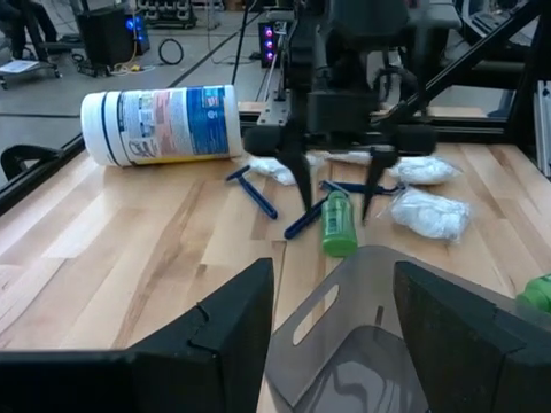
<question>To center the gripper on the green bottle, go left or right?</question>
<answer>right</answer>
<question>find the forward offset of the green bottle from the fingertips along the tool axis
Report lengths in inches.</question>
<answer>10.8 inches</answer>
